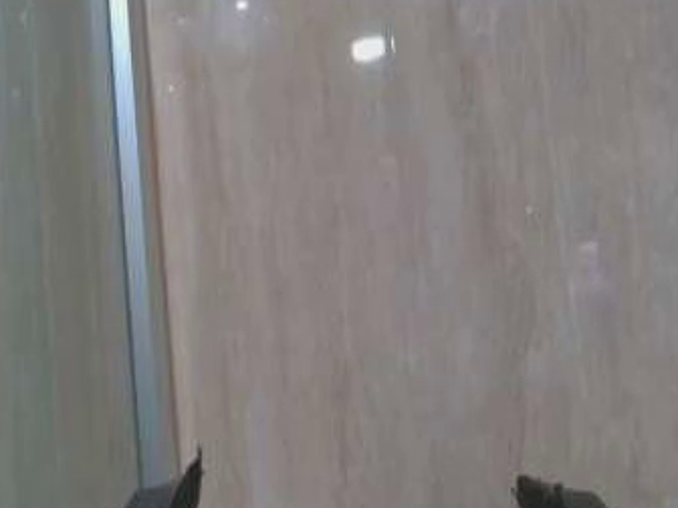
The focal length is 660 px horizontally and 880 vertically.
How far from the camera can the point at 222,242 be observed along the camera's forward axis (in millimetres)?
712

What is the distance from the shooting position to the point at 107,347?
0.670 m

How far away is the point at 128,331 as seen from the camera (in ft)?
2.160

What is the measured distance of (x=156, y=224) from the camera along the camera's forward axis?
0.656 m

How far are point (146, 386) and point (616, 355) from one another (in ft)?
1.500

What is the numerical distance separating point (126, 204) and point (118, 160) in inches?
1.61

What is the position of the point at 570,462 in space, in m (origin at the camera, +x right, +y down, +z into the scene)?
(0.225, 0.153, 0.632)

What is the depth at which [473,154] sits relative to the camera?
689mm

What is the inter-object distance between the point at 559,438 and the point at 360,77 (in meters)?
0.349

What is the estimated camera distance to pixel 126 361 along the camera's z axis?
661 millimetres

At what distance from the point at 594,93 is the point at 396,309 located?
263mm

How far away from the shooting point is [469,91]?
699mm

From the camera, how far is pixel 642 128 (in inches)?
26.25

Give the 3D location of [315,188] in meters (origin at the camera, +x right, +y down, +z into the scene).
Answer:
(-0.025, -0.051, 0.708)

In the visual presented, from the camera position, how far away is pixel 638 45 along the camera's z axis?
67.9cm

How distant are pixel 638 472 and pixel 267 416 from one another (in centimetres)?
36.8

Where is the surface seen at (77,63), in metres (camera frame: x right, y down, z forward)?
(-0.283, -0.154, 0.717)

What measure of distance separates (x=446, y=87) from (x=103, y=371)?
421 millimetres
